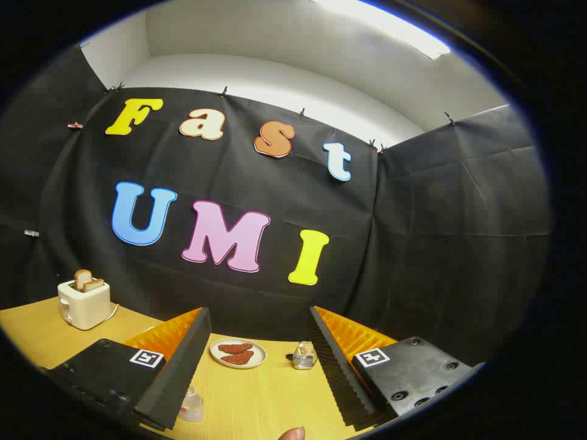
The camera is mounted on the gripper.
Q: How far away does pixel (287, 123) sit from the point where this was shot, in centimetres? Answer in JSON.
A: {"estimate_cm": 101.5}
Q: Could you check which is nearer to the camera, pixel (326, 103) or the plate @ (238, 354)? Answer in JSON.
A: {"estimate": "plate @ (238, 354)"}
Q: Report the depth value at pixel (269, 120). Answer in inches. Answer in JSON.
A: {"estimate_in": 38.8}
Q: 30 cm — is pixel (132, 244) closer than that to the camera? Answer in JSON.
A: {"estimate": false}
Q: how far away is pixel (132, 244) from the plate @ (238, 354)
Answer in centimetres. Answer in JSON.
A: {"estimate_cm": 68.0}
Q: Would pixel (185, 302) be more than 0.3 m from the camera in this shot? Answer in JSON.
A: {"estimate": true}
